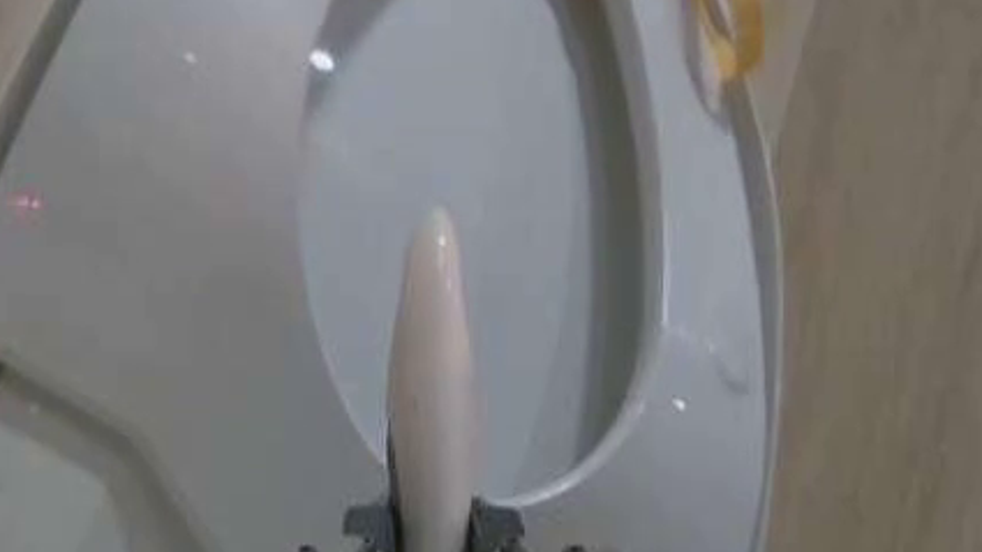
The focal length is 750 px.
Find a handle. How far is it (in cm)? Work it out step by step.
Location: (435, 400)
Edge pixels: (389, 413), (477, 413)
Span in pixels = 477 - 389 = 88 px
Real span ≈ 2.3 cm
Depth = focal length × real span / span in pixels = 750 × 2.3 / 88 = 19.6 cm
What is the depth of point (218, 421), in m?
0.30
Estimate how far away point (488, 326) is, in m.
0.42
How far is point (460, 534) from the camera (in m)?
0.19
